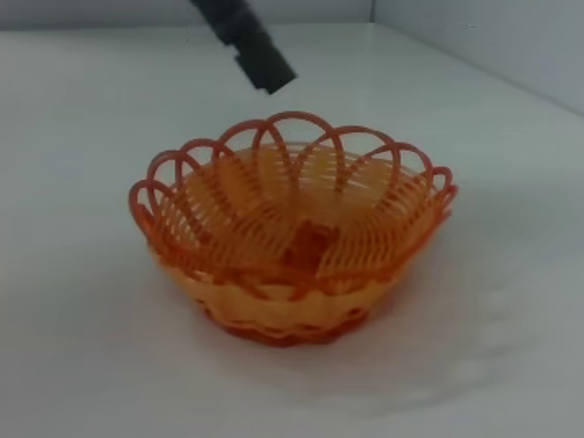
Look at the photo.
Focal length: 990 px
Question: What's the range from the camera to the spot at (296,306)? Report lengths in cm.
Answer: About 37.1 centimeters.

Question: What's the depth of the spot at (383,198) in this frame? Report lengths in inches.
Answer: About 18.1 inches.

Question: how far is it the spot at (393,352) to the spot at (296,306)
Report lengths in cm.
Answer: About 4.8 centimeters.

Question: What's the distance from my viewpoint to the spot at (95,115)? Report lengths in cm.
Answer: About 63.8 centimeters.

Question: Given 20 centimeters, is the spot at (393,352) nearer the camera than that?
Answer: No.

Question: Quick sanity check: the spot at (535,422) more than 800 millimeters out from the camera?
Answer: No.

